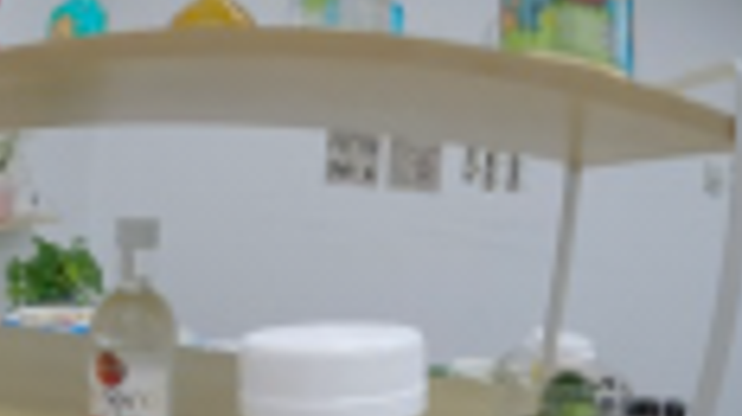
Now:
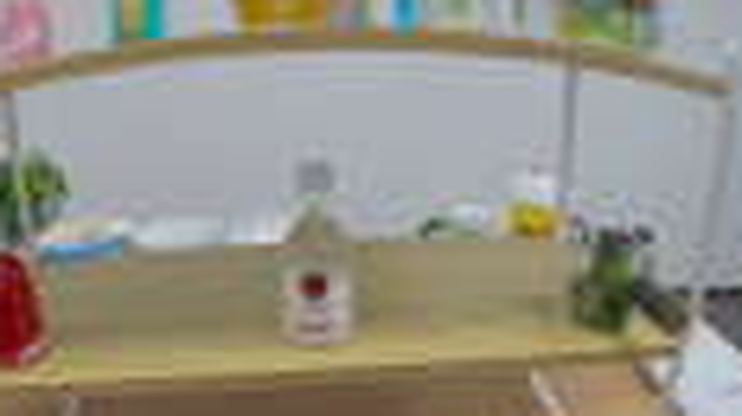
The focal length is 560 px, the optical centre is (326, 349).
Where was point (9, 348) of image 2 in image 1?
out of view
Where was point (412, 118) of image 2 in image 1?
[468, 277]
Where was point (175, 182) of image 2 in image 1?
[222, 306]
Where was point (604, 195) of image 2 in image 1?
[658, 377]
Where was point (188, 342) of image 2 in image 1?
[6, 415]
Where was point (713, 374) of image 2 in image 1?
out of view
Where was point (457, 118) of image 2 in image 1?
[514, 282]
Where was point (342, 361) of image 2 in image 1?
out of view
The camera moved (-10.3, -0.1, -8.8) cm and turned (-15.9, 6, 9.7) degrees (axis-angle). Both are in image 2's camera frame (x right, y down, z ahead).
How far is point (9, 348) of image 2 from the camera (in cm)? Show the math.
Same point in image 1: out of view, so can't triangulate
Depth ≈ 29.1 cm
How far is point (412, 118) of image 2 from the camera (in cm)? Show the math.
Same point in image 1: (468, 277)
Lens distortion: too large to triangulate
Depth ≈ 197.6 cm
